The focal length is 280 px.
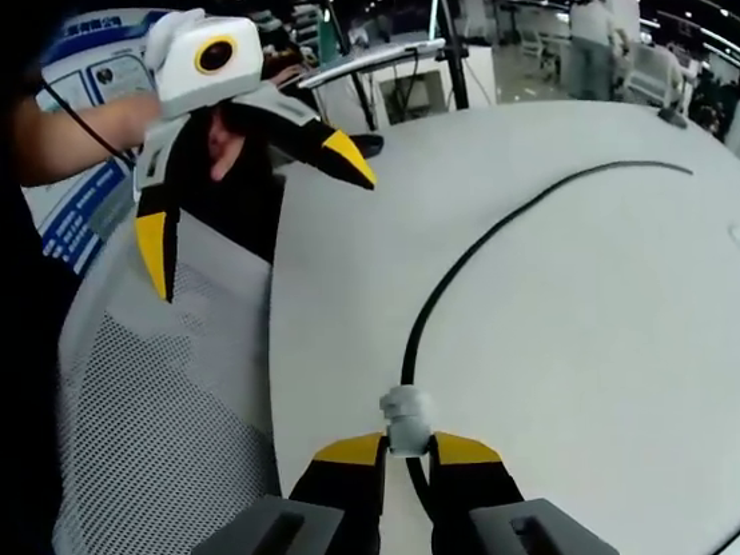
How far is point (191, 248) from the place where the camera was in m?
0.245

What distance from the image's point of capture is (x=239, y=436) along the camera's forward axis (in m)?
0.184

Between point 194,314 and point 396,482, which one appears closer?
point 396,482

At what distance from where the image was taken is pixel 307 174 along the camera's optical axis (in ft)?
1.412

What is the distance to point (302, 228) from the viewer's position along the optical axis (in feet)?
1.078

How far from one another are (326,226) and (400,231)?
0.091m

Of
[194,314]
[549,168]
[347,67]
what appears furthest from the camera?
[347,67]

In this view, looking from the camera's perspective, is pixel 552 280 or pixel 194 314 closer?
pixel 552 280

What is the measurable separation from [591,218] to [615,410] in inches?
7.38

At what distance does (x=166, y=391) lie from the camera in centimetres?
16.3

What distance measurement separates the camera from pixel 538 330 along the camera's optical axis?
0.168 metres

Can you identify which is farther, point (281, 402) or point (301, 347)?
point (301, 347)

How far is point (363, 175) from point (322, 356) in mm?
136

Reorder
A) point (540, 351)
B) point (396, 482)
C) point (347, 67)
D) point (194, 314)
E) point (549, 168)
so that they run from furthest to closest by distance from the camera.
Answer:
point (347, 67) > point (549, 168) > point (194, 314) > point (540, 351) > point (396, 482)

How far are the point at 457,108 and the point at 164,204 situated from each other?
2.163 feet

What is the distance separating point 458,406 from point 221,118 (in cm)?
27.7

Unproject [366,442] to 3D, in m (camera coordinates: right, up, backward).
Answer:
(-0.002, -0.062, -0.093)

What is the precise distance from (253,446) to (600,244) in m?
0.346

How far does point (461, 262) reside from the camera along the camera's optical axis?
8.64 inches

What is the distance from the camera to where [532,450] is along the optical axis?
0.122 meters

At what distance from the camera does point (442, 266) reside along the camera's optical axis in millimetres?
229

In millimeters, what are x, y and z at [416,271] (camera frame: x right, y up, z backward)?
(38, 5, -234)

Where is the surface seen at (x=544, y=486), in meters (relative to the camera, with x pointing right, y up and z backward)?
(0.096, -0.118, -0.104)
